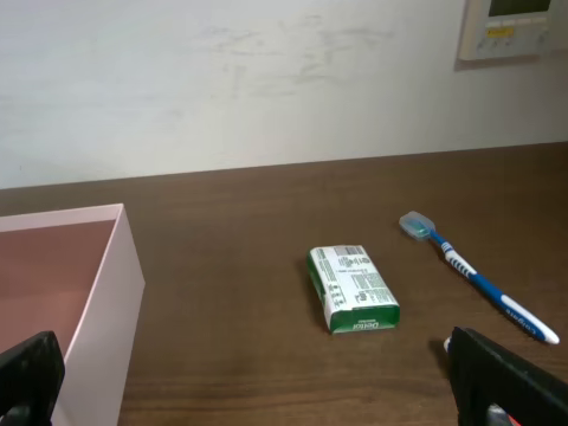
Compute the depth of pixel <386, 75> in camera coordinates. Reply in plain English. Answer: Roughly 59.1 centimetres from the viewpoint.
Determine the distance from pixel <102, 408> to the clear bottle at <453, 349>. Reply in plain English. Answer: I can't find the clear bottle in this picture.
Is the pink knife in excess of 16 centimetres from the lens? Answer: I don't see a pink knife.
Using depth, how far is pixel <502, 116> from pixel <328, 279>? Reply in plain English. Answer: About 48.9 centimetres apart.
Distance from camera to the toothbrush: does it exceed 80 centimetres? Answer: Nope
